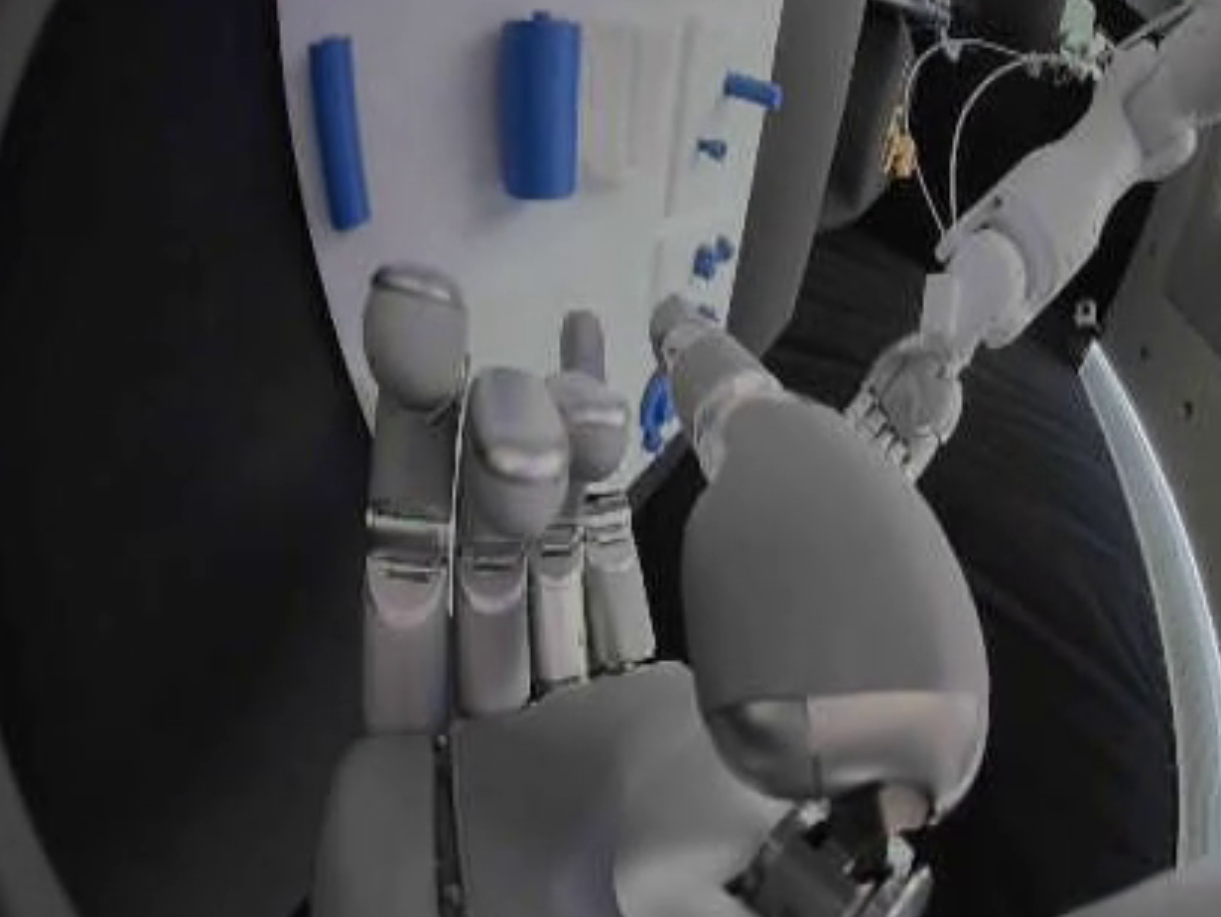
What translation vector, in centimetres, points from the camera to the blue tube? Axes: x right, y down, z forward.
(-10.4, -7.7, 9.3)
Provide the 3D position vector of the blue cylinder in the camera's frame, axes x right, y down, z forward, in centimetres.
(-4.1, -11.6, 12.1)
